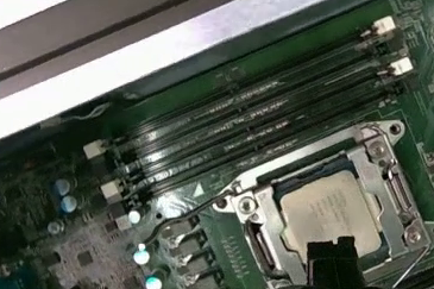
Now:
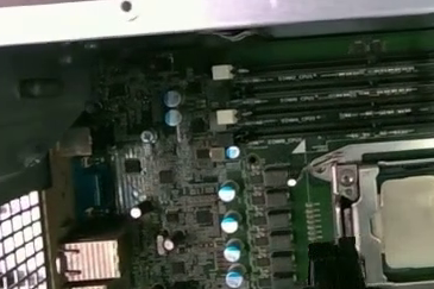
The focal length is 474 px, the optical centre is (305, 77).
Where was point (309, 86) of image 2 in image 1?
[186, 131]
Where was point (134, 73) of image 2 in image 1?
[24, 173]
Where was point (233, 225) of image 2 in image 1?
[157, 283]
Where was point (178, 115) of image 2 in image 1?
[73, 200]
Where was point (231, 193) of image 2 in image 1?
[144, 255]
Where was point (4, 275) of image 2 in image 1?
out of view
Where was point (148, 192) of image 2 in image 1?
[73, 277]
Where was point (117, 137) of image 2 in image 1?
[28, 237]
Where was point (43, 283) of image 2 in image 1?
out of view
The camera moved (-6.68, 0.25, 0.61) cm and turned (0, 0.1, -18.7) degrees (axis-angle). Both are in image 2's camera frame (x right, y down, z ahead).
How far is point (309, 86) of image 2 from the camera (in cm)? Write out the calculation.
Same point in image 1: (186, 131)
Lens distortion: small
Corrected for the turn = (186, 131) rotated by (0, -0.1, 18.7) degrees = (174, 90)
Disparity in x = 174 - 309 = -135 px
Pixels from centre = 174 - 305 = -131 px
Depth = (focal length * move right - pixels from centre * move ahead) / disparity = (474 * (-6.68) - (-131) * 0.61) / (-135) = (-3166.32 - (-79.91)) / (-135) = -3086.41 / (-135) = 22.9 cm
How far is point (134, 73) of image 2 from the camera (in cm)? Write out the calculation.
Same point in image 1: (24, 173)
Lens distortion: small
Corrected for the turn = (24, 173) rotated by (0, -0.1, 18.7) degrees = (7, 78)
Disparity in x = 7 - 134 = -127 px
Pixels from centre = 7 - 305 = -298 px
Depth = (focal length * move right - pixels from centre * move ahead) / disparity = (474 * (-6.68) - (-298) * 0.61) / (-127) = (-3166.32 - (-181.78)) / (-127) = -2984.54 / (-127) = 23.5 cm
